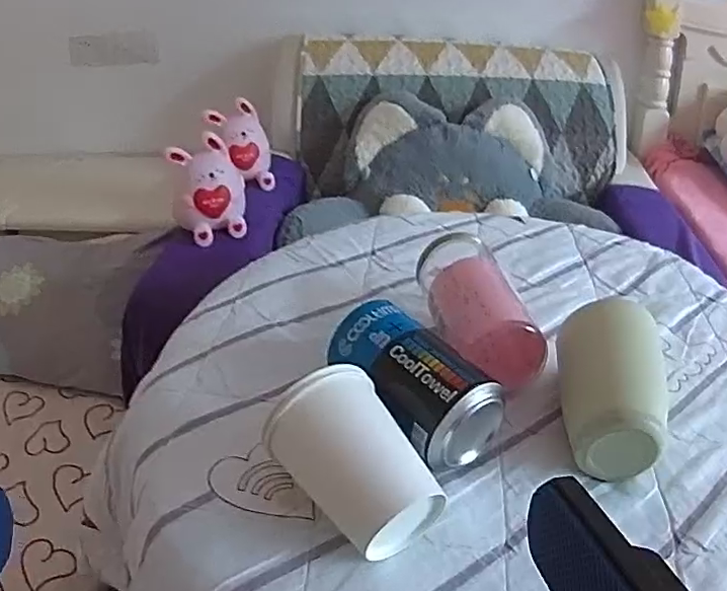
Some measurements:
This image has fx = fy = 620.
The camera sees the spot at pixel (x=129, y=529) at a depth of 0.368 m.
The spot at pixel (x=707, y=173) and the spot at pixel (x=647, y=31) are 0.344 m apart.
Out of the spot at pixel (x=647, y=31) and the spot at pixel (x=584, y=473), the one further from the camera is the spot at pixel (x=647, y=31).
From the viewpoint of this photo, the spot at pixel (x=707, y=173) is 1.262 m away.
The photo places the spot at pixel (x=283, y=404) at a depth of 0.336 m.
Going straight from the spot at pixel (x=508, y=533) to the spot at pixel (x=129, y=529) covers 0.240 m.
